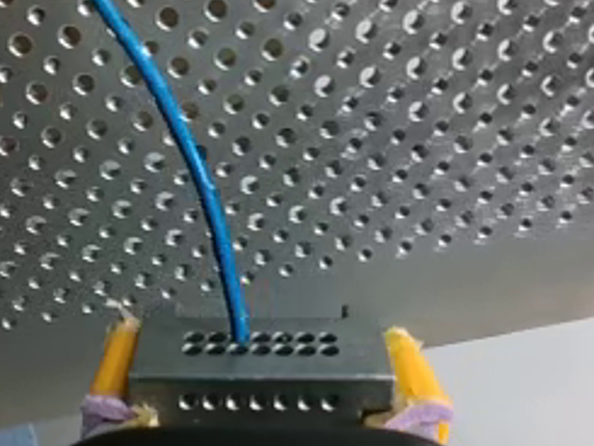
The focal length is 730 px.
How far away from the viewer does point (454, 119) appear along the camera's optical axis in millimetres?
333

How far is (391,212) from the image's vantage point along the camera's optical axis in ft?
1.152

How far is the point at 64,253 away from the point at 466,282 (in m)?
0.201

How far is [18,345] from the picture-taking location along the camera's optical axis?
0.358 meters

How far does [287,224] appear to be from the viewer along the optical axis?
0.346 meters

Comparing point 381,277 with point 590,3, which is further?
point 381,277

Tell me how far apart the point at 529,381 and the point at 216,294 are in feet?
0.833

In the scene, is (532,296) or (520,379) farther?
(520,379)

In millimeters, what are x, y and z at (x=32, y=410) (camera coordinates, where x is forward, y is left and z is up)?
(379, 141, -100)

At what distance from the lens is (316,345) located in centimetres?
11.7

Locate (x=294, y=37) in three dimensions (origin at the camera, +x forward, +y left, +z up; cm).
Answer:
(30.4, 0.1, 7.7)

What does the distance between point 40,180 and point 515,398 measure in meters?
0.356

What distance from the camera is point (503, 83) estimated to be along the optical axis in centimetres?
32.8

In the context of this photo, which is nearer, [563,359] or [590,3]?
[590,3]

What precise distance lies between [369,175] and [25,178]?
155 mm

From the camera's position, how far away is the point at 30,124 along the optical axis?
0.304 metres

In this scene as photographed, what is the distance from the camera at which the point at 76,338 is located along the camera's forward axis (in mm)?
360

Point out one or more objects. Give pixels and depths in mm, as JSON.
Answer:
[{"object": "connector", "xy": [258, 386], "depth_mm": 106}]
